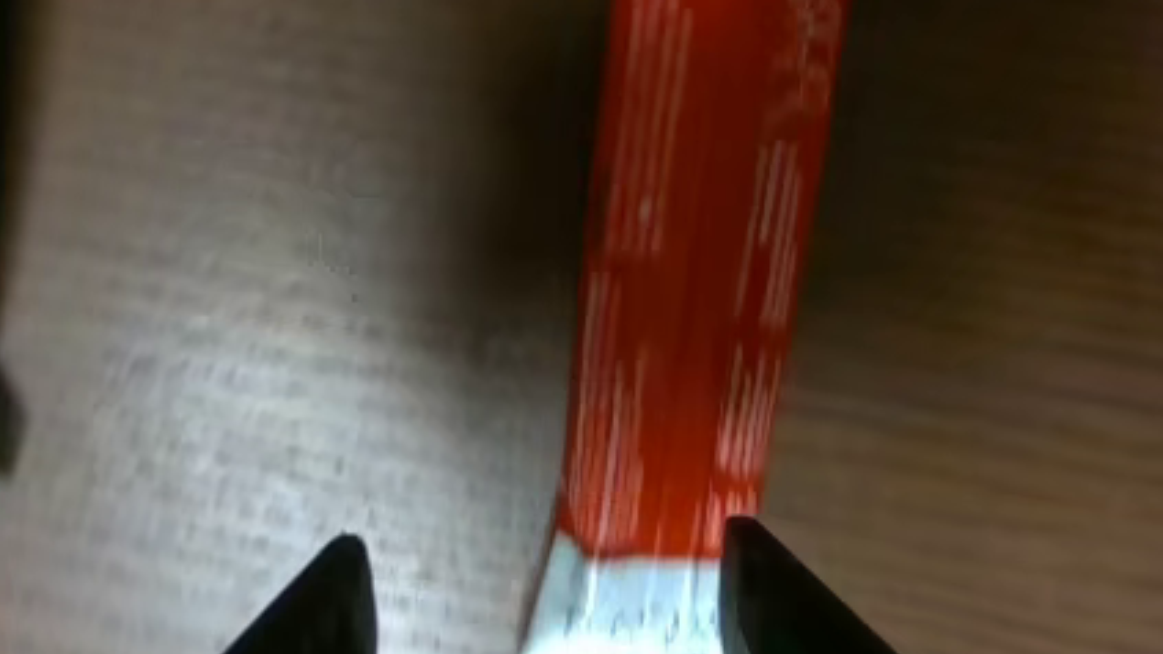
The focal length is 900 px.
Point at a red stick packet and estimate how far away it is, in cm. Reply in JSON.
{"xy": [713, 201], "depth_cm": 10.7}
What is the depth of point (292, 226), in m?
0.120
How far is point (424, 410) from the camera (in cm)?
12.5
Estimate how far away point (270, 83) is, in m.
0.116
